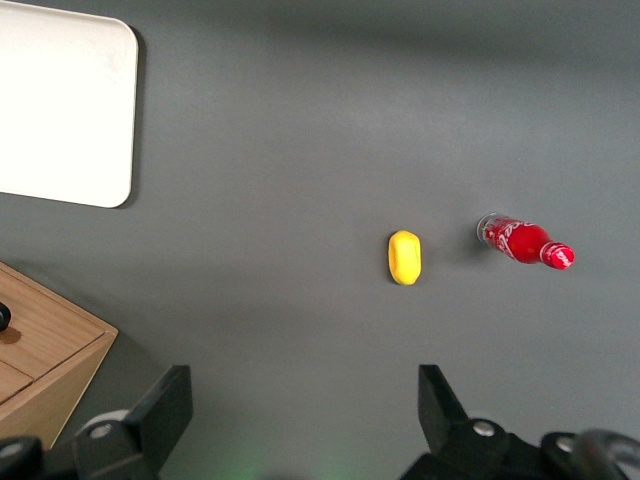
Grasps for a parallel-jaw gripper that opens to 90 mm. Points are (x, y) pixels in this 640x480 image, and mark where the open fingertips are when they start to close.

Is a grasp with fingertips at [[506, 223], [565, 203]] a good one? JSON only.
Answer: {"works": false, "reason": "misses"}

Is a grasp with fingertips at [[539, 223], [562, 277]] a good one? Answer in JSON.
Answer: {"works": true}

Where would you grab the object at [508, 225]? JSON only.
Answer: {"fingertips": [[533, 269], [552, 230]]}

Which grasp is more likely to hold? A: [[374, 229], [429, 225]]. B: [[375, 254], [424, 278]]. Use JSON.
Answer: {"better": "B", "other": "slips"}

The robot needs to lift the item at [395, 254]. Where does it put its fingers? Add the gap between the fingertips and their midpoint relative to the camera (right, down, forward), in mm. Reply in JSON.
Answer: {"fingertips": [[381, 257], [423, 254]], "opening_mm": 63, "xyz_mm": [118, 24, 583]}

